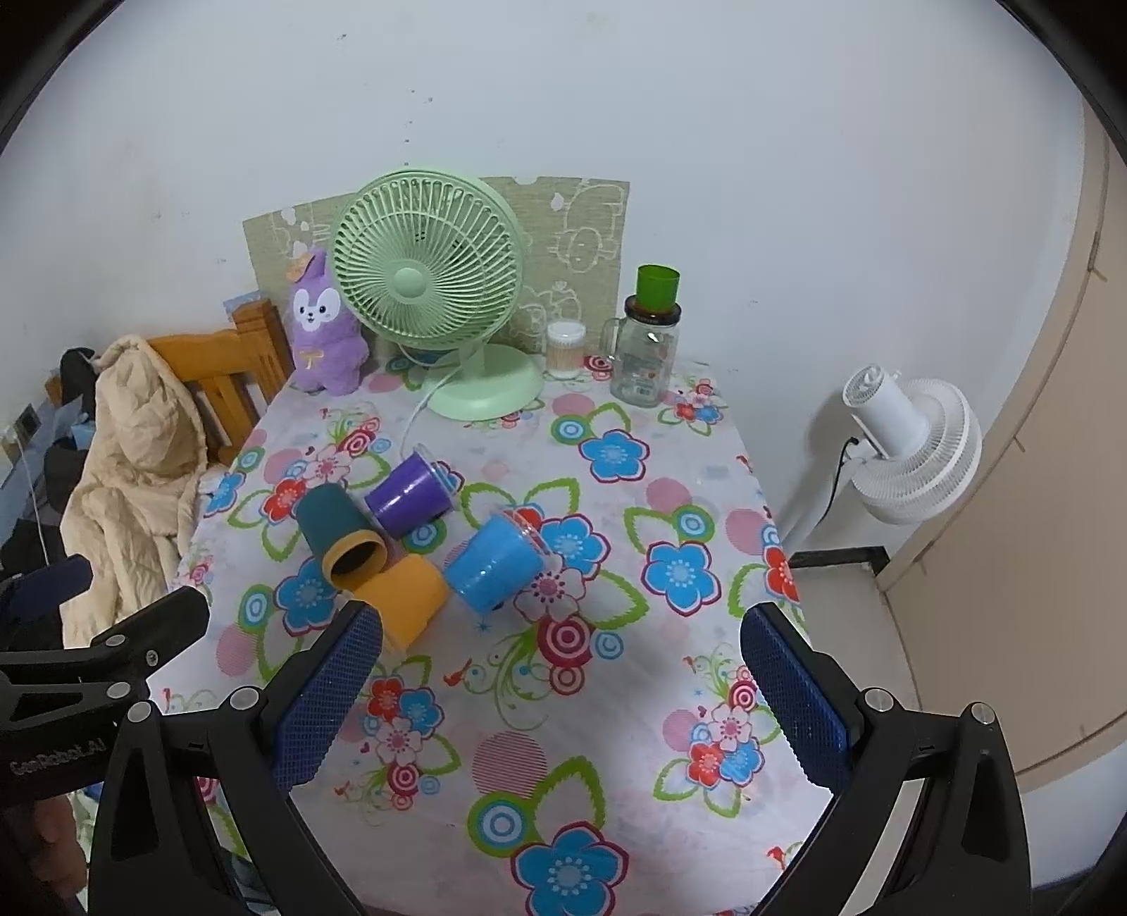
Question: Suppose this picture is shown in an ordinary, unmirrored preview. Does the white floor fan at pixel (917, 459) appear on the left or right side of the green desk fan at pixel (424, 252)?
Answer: right

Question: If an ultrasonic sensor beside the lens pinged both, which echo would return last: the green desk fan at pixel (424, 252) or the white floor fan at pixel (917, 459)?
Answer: the white floor fan

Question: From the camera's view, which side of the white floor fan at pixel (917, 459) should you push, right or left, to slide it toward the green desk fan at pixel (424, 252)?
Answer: right

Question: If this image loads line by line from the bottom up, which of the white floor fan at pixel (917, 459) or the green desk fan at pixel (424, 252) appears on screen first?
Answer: the white floor fan

